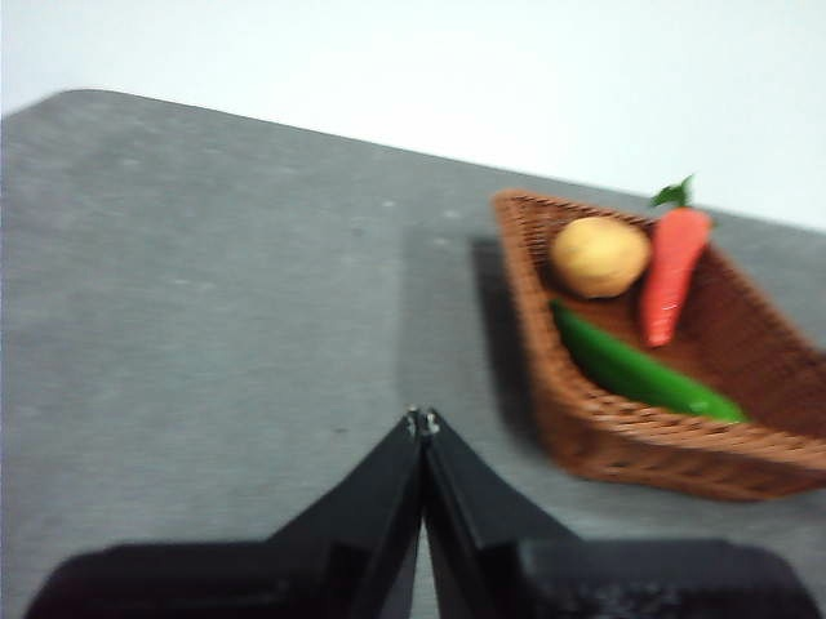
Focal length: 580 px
how far till the fingertips are even with the wicker basket at x=647, y=445
In centimeters, please. Roughly is fine.
Answer: 12
Going 54cm along the direction the fingers point: short of the potato at x=602, y=255 still? Reply YES or NO.
Answer: NO
Check the wrist cam and decide if the hand goes up or down to aim at the wicker basket at x=647, y=445.
Answer: down
Estimate how much forward motion is left before the fingertips come level with the carrot at x=670, y=272. In centimeters, please. Roughly is fine.
Answer: 32
Gripper needs to go left or right to reach the carrot at x=670, y=272?
Answer: right
Do you need to move left to be aligned with the pepper at x=640, y=373? Reply YES or NO.
Answer: NO
